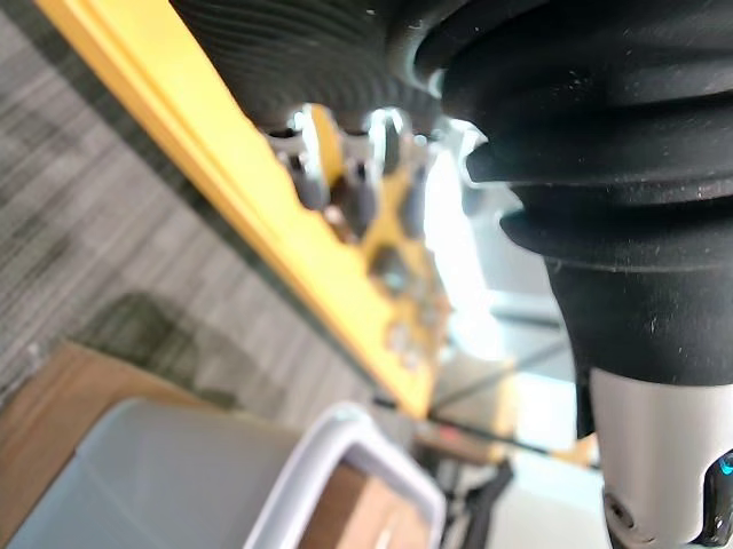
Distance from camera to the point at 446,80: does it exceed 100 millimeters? no
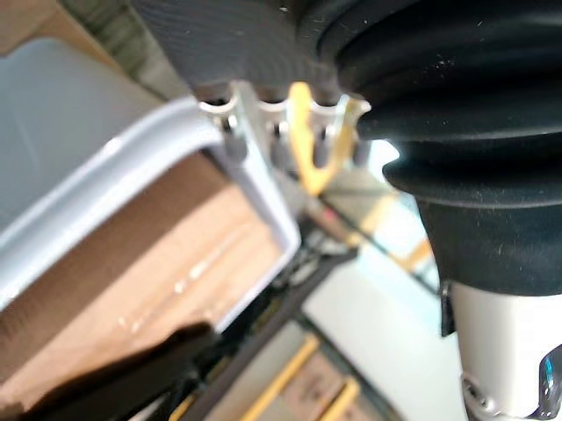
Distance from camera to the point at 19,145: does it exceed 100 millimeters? yes
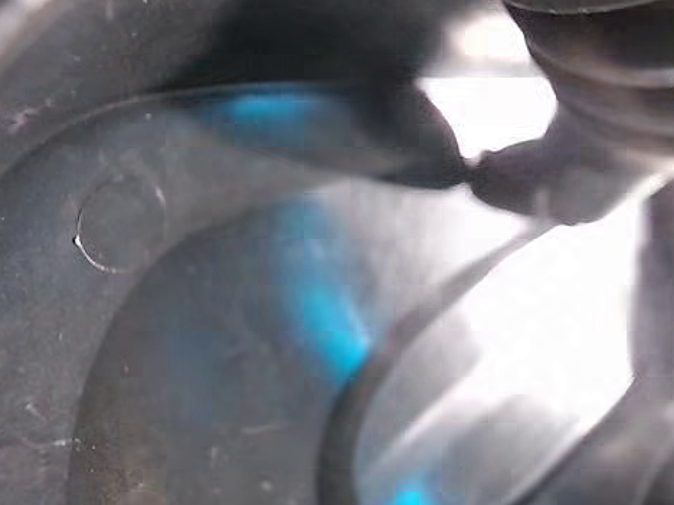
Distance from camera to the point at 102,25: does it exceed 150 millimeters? no
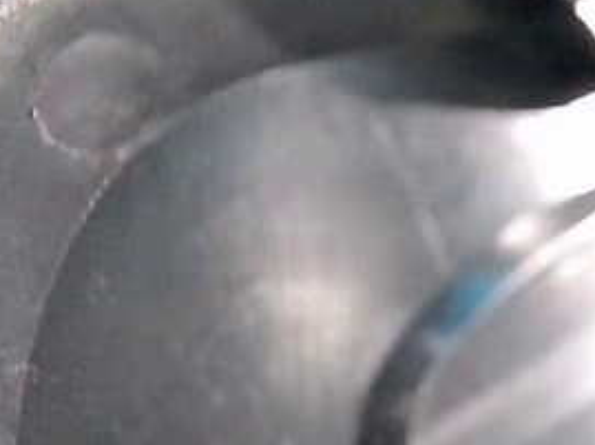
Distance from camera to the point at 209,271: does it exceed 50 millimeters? yes
